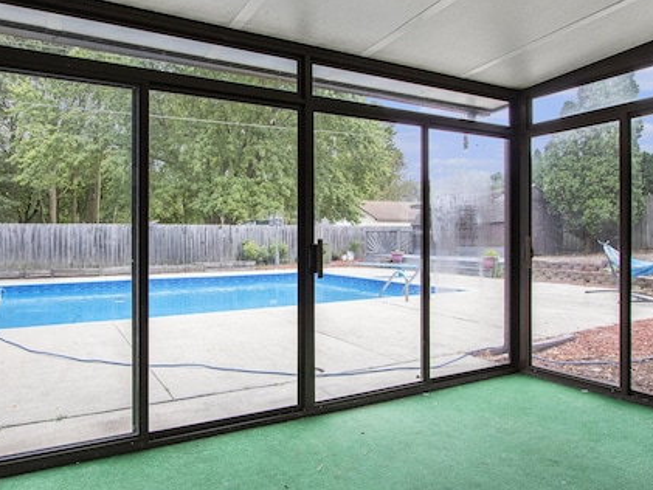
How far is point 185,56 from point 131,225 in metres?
1.09

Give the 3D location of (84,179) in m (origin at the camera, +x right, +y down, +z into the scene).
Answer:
(-1.38, -0.38, 2.65)

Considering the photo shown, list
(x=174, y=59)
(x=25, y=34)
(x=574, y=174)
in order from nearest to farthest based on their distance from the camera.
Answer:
(x=25, y=34), (x=174, y=59), (x=574, y=174)

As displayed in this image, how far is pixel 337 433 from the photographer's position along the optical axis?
121 inches

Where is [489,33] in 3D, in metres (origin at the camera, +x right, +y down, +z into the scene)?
(1.03, -1.36, 3.29)

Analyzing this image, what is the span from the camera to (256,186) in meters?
3.37

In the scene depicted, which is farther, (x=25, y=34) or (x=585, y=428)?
(x=585, y=428)

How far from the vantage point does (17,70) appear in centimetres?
238

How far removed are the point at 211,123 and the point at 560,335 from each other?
3.36 m

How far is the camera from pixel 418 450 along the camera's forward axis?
9.39 ft

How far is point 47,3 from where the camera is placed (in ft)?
7.92

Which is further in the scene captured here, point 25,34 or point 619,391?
point 619,391

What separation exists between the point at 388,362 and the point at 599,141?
2.42m

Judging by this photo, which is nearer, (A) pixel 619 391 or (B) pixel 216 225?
(B) pixel 216 225

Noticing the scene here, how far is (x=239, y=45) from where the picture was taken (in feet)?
10.1

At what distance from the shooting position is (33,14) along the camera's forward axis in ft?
7.95

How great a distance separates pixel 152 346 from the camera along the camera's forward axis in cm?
301

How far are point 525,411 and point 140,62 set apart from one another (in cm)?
338

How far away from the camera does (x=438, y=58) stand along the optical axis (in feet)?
12.2

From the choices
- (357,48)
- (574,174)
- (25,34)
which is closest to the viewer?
(25,34)

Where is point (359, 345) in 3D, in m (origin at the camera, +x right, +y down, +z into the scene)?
(0.28, 0.93, 4.63)

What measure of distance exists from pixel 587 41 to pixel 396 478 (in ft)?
10.1

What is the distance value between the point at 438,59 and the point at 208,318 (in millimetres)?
2644
